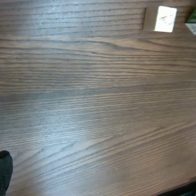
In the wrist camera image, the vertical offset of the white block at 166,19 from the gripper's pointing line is 2.5 inches up.
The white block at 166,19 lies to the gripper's right.
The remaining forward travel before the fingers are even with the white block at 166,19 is 7.2 inches.
